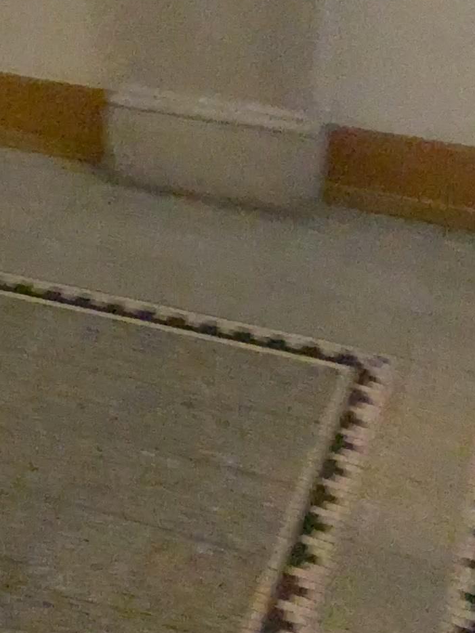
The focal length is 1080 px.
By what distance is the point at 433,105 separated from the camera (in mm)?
2910

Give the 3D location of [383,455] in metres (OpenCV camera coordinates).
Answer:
(0.29, 0.28, 2.18)

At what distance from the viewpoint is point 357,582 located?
6.22ft

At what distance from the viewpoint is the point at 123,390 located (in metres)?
2.32

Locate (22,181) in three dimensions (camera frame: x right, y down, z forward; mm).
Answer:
(-640, -400, 3159)

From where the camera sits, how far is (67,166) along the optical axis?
326cm

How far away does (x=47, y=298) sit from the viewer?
262 centimetres

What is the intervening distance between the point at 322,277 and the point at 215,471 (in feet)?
2.60

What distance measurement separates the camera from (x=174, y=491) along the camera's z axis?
2062 mm

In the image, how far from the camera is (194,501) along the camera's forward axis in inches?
80.3

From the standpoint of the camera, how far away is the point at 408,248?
2916 millimetres

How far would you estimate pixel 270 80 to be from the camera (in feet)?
9.51

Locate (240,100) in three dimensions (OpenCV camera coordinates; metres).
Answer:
(0.01, -0.60, 2.95)
